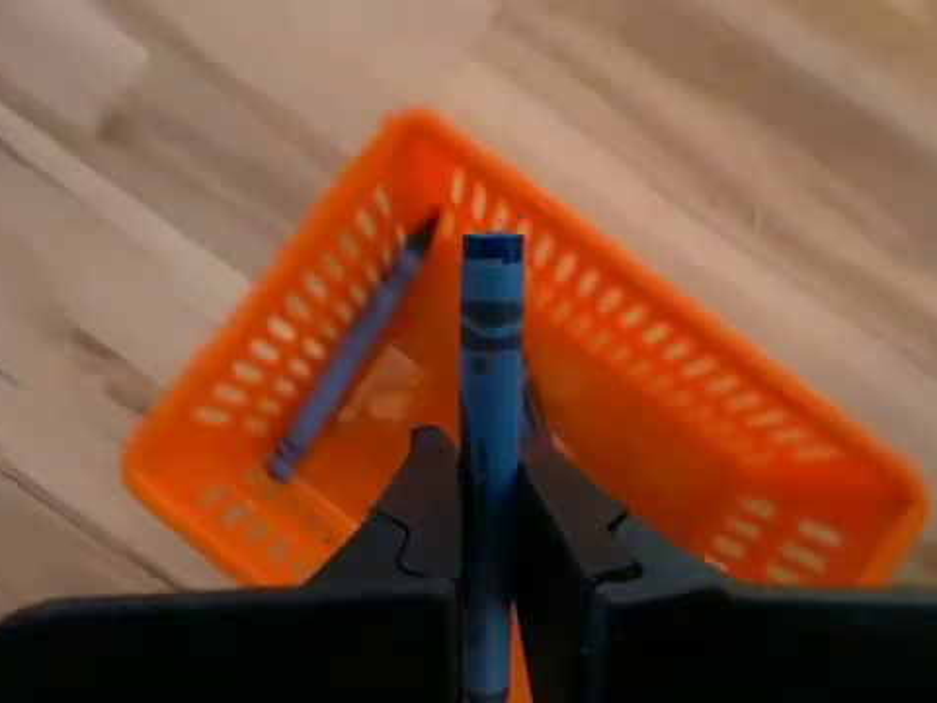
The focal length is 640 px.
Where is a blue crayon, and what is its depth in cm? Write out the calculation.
Location: (321, 403)
Edge pixels: (274, 477), (438, 218)
Apparent size = √((438 - 274)² + (477 - 218)²) = 307 px
True size ≈ 9.3 cm
Distance = focal length · true size / apparent size = 640 · 9.3 / 307 = 19.4 cm
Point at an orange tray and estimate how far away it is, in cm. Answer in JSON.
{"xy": [699, 432], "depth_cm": 18.9}
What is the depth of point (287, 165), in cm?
21.0
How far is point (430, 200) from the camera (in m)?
0.182
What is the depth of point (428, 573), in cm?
6.1
